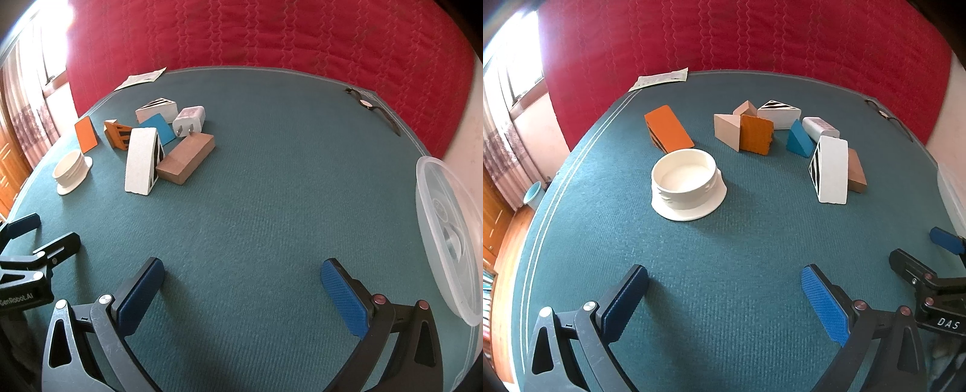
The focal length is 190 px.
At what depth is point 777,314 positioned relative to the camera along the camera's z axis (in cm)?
9.8

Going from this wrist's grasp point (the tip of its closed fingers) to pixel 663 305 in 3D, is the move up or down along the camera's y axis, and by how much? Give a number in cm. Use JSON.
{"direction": "down", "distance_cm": 2.4}

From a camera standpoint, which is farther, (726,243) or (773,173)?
(773,173)

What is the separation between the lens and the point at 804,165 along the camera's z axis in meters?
0.174

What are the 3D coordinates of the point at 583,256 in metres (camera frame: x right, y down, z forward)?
(-0.117, 0.037, 0.118)

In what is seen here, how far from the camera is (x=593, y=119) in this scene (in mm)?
488

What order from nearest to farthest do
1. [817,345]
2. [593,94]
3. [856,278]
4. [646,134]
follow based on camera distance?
[817,345] < [856,278] < [646,134] < [593,94]

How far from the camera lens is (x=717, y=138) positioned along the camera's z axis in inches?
7.82

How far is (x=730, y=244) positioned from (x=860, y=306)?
9.1cm

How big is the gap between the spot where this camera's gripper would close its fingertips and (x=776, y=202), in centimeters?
6.1

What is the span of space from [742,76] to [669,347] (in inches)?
19.63

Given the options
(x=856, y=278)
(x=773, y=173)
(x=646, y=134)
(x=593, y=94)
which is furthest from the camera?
(x=593, y=94)

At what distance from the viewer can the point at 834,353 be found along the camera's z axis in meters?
0.078

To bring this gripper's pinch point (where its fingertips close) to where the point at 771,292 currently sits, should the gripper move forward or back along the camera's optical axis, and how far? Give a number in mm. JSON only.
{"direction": "back", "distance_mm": 24}

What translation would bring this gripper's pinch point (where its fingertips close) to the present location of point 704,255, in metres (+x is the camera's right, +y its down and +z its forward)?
(-0.015, -0.006, -0.008)

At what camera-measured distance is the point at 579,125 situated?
50.0 centimetres

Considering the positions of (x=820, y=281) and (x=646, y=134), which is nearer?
(x=820, y=281)

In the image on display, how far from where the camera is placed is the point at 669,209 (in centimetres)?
13.8

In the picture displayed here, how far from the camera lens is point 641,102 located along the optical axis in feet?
0.928

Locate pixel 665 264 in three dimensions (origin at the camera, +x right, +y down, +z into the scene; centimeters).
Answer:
(-4.1, 3.6, 11.8)

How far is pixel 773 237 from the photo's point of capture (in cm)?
13.0

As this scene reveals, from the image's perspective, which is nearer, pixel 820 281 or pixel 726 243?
pixel 820 281

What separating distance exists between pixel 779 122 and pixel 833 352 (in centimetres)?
23.4

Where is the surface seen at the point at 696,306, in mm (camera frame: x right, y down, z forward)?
(-18, 57, 103)

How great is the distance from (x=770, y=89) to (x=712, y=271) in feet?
1.165

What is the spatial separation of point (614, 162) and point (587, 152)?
0.248 feet

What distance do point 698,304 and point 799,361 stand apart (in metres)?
0.074
